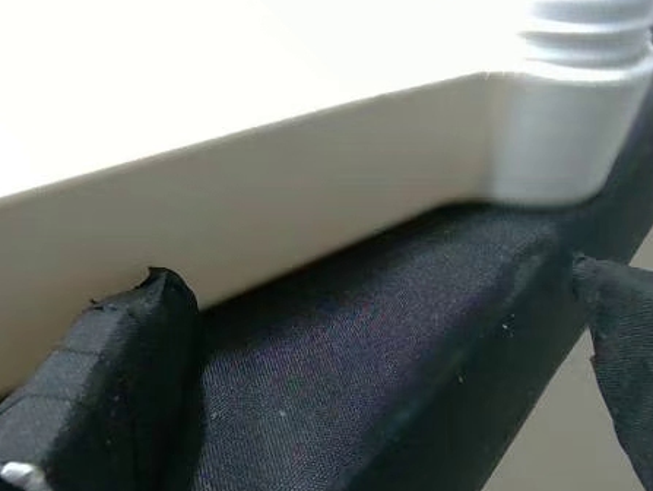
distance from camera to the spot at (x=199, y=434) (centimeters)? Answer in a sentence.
The spot at (x=199, y=434) has a depth from the camera of 9.4 centimeters.
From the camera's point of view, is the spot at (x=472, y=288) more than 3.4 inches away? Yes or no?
yes
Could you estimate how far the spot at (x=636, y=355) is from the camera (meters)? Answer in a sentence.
Measured from the camera, the spot at (x=636, y=355) is 0.084 meters away.
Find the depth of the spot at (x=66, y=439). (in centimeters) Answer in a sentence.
The range from the camera to the spot at (x=66, y=439) is 6.3 centimeters.
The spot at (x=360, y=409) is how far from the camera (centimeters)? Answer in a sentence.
From the lens, the spot at (x=360, y=409) is about 10.0 centimeters away.
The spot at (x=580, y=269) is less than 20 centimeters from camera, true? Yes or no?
yes
